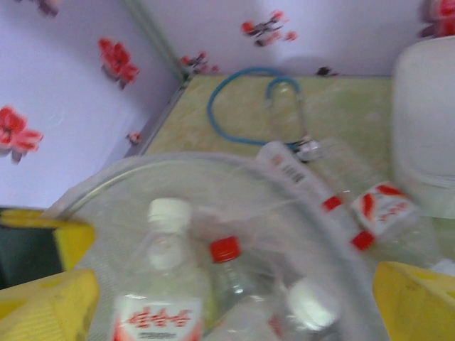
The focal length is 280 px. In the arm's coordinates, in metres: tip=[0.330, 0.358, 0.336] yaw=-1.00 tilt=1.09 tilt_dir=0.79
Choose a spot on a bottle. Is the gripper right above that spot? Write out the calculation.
Bottle: pixel (395, 227)
Going straight down, the gripper lands at: (340, 339)
Error right in the picture ≈ 0.093 m
Error up in the picture ≈ 0.106 m
Picture right, in the arm's axes = (cos(yaw), sin(yaw)) = (cos(-1.00), sin(-1.00)) = (0.540, -0.841)
Picture up, in the arm's axes = (-sin(yaw), cos(yaw)) = (0.841, 0.540)
Move = error right * picture right + error up * picture up = 0.093 * (0.540, -0.841) + 0.106 * (0.841, 0.540) = (0.139, -0.021) m
New position = tip + move = (0.330, 0.358) + (0.139, -0.021) = (0.469, 0.337) m
Distance to move = sqrt(0.139^2 + (-0.021)^2) = 0.141 m
Lined up (within 0.02 m)? 0.141 >= 0.02, so no
